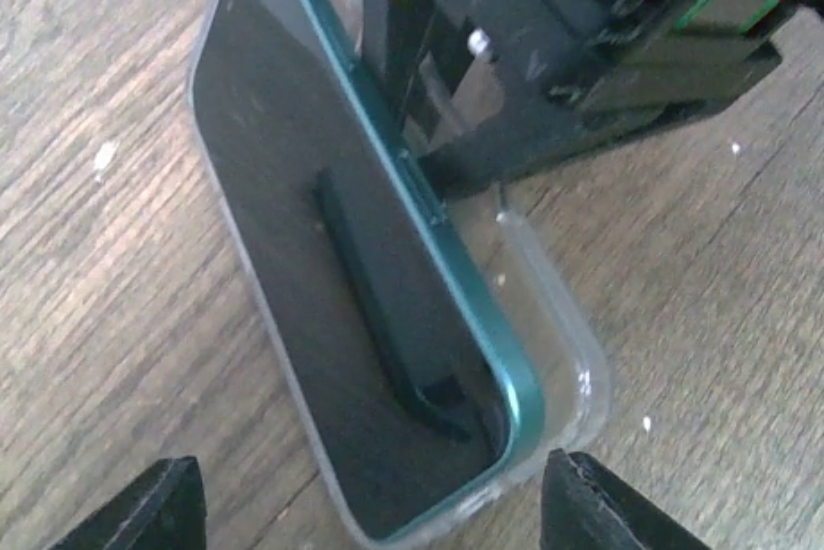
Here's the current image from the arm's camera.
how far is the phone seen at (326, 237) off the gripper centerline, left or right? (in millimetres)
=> left by 10
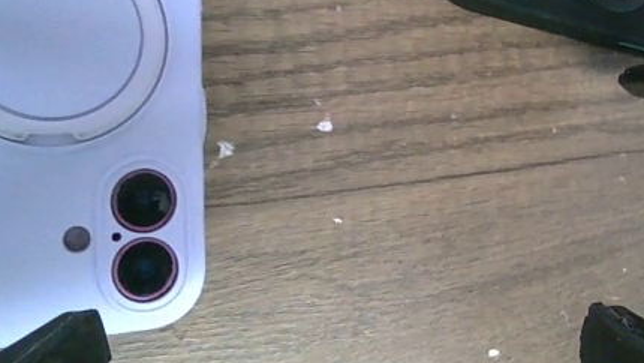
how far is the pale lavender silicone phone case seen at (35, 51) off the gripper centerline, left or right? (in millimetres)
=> left by 76
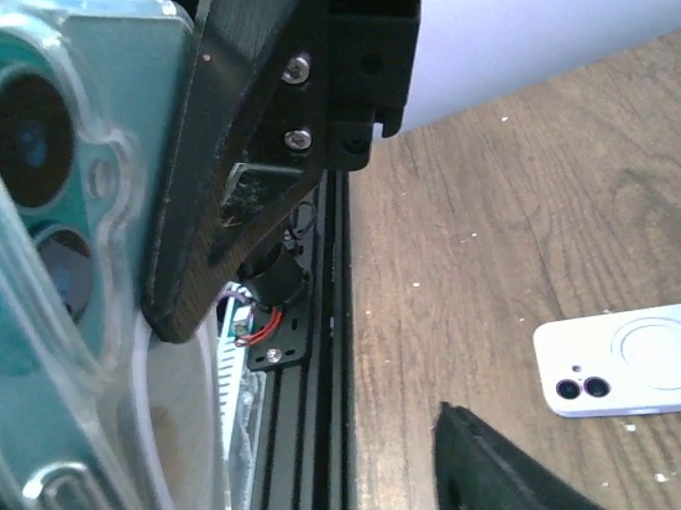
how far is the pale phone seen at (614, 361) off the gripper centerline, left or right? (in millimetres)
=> right by 220
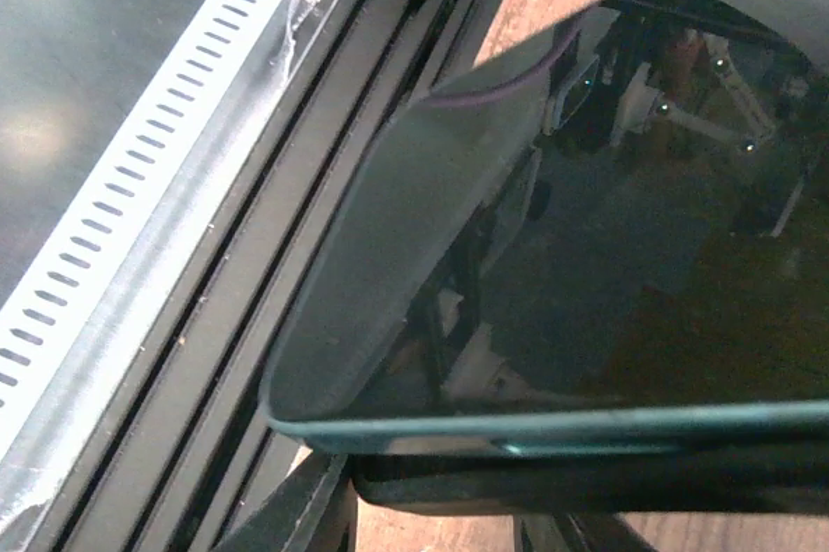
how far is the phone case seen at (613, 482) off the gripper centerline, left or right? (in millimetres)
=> right by 19
